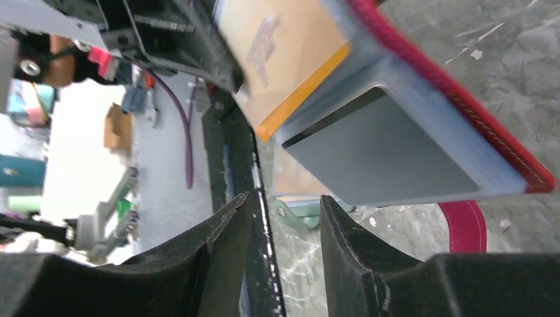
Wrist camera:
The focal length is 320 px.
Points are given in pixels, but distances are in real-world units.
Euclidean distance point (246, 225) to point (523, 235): 15.8 cm
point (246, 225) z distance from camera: 13.4 cm
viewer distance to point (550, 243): 16.2 cm
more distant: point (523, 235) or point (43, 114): point (43, 114)
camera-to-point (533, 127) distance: 17.5 cm
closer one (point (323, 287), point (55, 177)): point (323, 287)
